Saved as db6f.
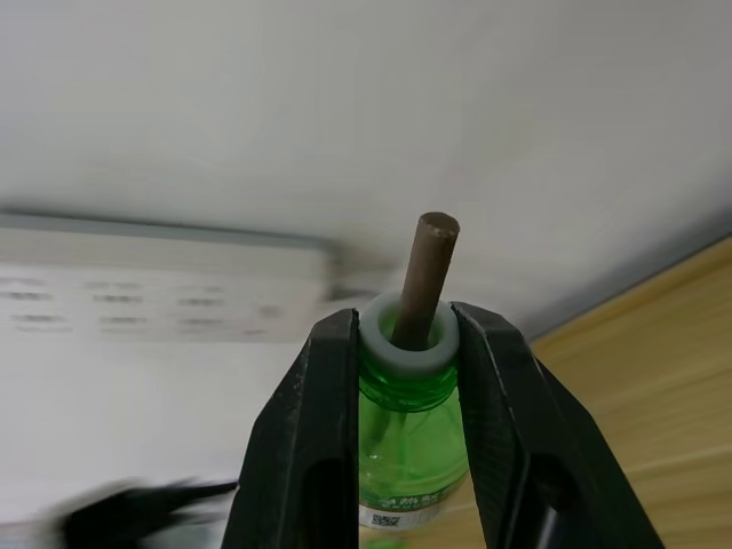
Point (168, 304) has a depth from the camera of 21 cm.
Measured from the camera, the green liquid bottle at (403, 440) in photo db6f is 9 cm away.
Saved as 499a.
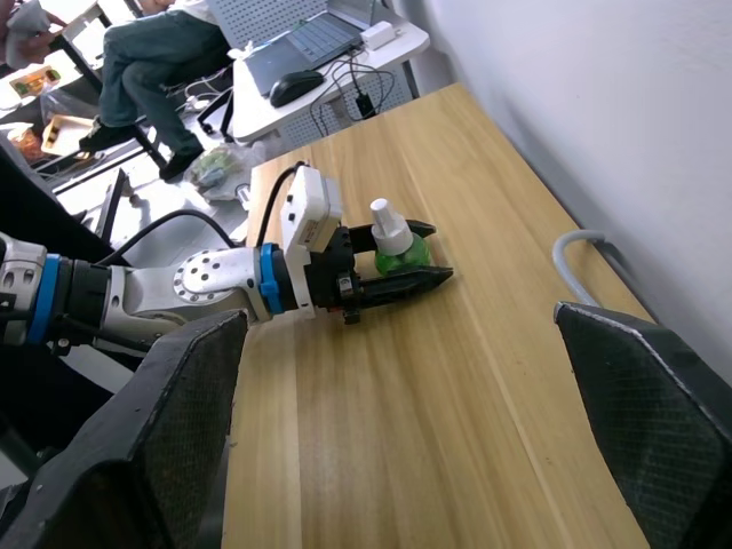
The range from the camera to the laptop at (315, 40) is 98 cm.
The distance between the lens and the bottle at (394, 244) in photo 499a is 36 cm.
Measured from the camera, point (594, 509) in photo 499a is 23 cm away.
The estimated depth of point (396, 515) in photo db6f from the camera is 10 cm.
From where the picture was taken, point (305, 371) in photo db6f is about 7 cm away.
